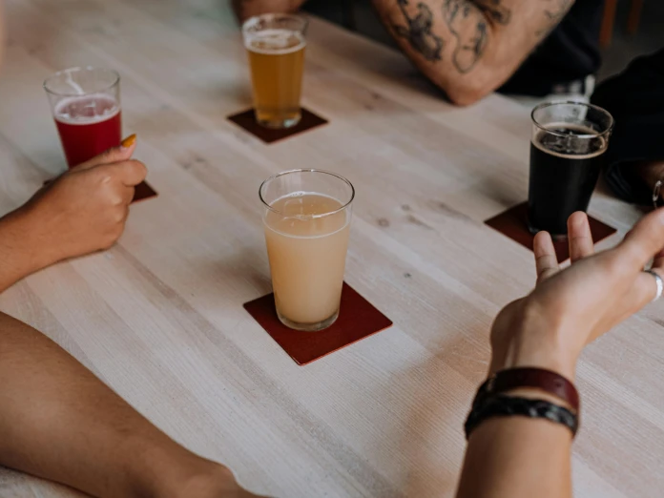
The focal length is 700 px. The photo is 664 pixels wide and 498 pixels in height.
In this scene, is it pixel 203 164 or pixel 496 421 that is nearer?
pixel 496 421

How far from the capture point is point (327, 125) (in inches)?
54.8

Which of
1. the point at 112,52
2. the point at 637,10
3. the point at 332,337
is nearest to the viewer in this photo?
the point at 332,337

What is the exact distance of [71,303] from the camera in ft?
3.12

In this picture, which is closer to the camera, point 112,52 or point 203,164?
point 203,164

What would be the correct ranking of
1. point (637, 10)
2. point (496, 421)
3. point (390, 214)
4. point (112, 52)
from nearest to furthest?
point (496, 421), point (390, 214), point (112, 52), point (637, 10)

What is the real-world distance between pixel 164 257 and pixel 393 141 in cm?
51

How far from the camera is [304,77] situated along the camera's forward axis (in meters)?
1.60

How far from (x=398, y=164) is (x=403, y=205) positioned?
0.14 metres

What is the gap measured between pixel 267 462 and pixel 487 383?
0.24 m

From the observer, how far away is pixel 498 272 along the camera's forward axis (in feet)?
3.25

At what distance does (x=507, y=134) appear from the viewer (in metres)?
1.34

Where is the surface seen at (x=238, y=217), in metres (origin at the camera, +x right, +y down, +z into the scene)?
(-0.15, -0.05, 1.12)

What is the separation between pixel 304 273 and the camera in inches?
33.3

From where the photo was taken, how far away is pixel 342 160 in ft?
4.15

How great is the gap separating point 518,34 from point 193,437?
1134mm

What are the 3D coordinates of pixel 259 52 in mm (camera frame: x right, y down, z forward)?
(-139, -372, 1331)

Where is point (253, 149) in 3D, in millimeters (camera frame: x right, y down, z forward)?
(-148, -187, 1315)

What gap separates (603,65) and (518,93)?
7.31ft

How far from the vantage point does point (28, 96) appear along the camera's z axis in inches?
59.7

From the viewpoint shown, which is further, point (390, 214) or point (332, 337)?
point (390, 214)

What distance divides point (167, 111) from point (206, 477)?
965 millimetres

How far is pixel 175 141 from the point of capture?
4.43ft
